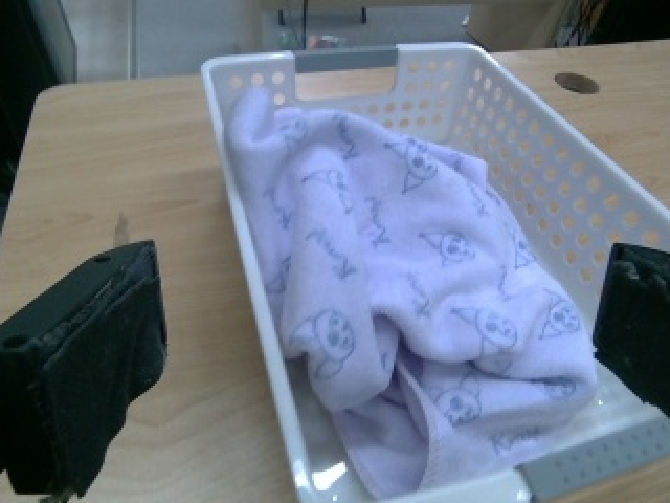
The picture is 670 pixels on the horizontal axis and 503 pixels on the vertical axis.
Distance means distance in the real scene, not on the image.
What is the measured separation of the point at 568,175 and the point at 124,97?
0.378m

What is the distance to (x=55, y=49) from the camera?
3.797 feet

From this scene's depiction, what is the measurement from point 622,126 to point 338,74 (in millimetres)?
289

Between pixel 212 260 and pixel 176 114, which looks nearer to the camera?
pixel 212 260

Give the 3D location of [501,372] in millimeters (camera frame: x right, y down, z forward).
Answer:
(76, 55, 208)

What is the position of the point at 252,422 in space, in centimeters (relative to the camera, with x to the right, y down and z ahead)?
(-4.1, 8.4, 22.2)

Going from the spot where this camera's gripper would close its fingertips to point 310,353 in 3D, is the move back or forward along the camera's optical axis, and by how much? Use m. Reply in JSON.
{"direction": "forward", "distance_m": 0.072}

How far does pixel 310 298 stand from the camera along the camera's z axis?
0.619ft

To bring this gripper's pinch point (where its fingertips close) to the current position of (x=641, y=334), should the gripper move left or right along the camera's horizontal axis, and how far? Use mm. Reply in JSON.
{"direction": "right", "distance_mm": 45}

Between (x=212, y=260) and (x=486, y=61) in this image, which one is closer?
(x=212, y=260)

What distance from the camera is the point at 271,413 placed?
8.89 inches

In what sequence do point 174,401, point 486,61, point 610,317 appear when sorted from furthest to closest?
1. point 486,61
2. point 174,401
3. point 610,317

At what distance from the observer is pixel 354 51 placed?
32.5 cm

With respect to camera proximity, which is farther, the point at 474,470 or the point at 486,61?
the point at 486,61

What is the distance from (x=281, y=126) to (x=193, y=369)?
13.5cm

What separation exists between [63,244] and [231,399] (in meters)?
0.158

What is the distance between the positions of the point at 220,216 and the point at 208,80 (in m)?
0.090

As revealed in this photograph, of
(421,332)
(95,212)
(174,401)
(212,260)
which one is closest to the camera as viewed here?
(421,332)

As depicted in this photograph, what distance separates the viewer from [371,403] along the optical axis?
8.53 inches

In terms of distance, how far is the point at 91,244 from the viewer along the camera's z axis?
0.958 feet

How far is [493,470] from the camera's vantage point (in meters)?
0.209

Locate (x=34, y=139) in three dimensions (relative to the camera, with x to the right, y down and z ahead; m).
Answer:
(-0.243, -0.091, 0.364)

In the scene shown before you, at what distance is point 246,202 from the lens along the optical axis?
223mm

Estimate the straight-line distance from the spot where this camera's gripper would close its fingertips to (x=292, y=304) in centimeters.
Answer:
8.5

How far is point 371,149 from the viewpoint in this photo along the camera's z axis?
0.237 meters

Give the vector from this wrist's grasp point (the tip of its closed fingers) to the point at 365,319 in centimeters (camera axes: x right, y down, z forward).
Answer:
(0.3, 2.1, 7.5)

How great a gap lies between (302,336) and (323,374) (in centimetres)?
1.8
